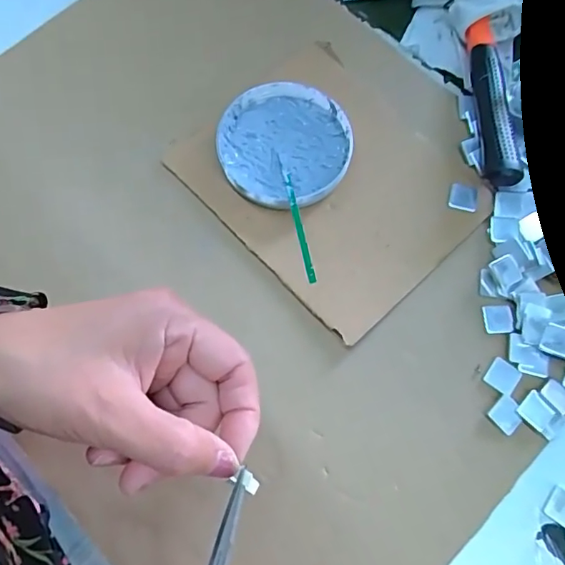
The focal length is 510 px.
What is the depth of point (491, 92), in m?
0.382
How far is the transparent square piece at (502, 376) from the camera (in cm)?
34.4
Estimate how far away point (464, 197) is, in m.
0.381
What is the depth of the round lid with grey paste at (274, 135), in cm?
38.8
